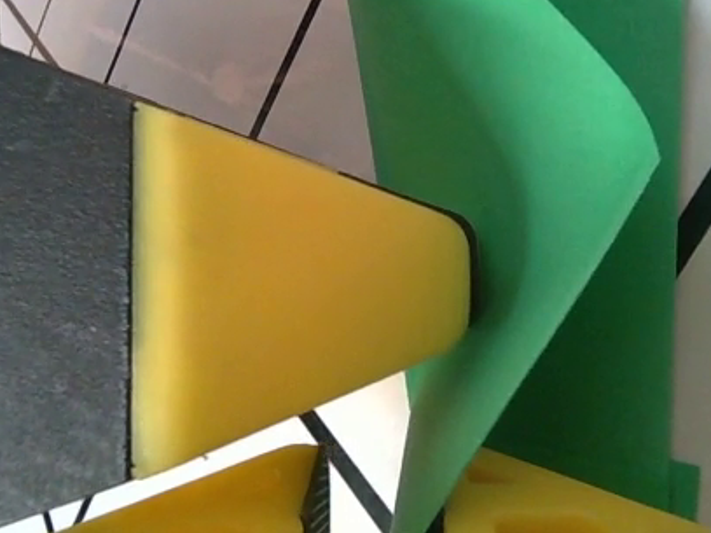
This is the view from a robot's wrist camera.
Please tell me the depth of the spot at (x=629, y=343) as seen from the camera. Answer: 3.5 inches
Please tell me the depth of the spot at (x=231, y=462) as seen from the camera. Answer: 5.9 inches
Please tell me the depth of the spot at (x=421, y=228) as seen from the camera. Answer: 3.0 inches
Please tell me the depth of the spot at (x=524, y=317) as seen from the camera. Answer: 3.2 inches
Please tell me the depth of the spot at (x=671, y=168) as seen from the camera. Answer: 3.5 inches
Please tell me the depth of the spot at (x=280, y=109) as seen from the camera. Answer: 6.1 inches
